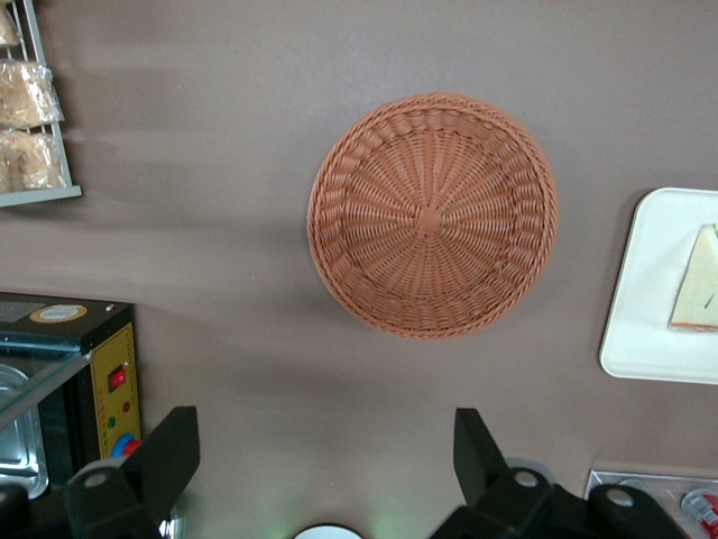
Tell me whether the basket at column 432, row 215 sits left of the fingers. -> no
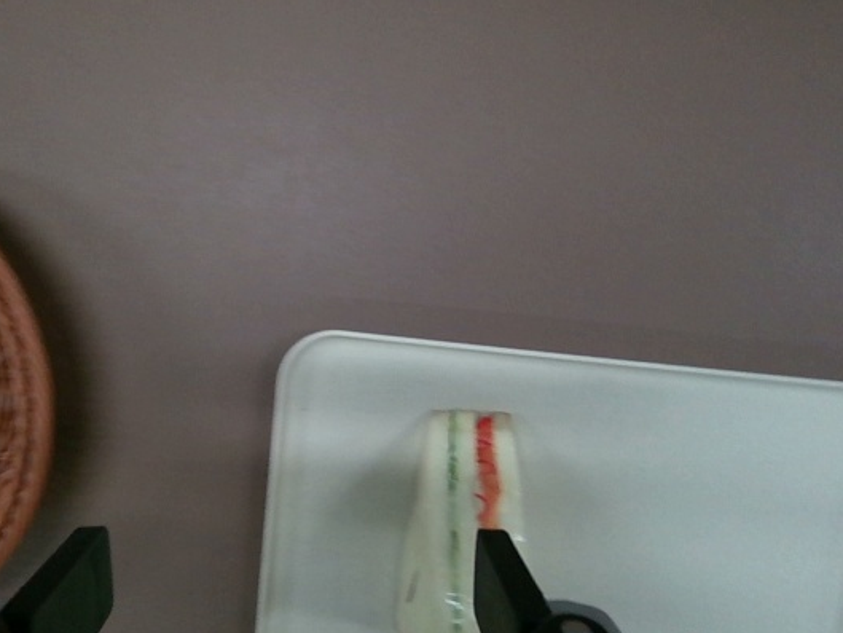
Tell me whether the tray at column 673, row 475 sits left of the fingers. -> no
